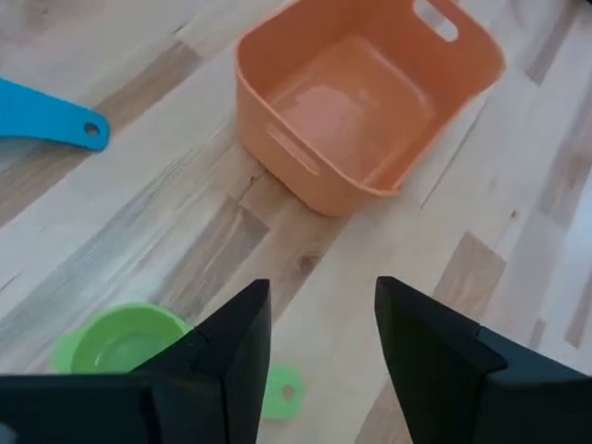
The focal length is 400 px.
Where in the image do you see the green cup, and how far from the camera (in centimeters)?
(128,345), 23.4 centimeters

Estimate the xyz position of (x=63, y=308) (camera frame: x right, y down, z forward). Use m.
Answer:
(-0.140, 0.052, 0.234)

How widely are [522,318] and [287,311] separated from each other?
20.8 cm

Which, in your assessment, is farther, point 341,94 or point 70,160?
point 341,94

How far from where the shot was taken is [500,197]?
1.259ft

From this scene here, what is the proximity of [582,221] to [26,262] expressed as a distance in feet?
1.584

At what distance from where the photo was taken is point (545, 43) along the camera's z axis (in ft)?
1.684

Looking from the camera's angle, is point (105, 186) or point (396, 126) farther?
point (396, 126)

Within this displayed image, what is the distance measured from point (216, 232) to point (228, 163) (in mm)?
59

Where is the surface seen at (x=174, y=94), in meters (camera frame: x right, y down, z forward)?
(-0.098, -0.103, 0.321)

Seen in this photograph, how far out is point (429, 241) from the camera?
34.1 cm

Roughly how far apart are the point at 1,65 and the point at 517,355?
0.362 m

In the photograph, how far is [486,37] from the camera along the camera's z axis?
335 millimetres

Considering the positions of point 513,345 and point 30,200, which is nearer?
point 513,345

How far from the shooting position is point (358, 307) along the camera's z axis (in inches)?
11.67

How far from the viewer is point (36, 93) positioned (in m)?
0.257

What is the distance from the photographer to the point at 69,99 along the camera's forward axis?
0.957ft

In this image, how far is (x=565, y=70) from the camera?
502 millimetres
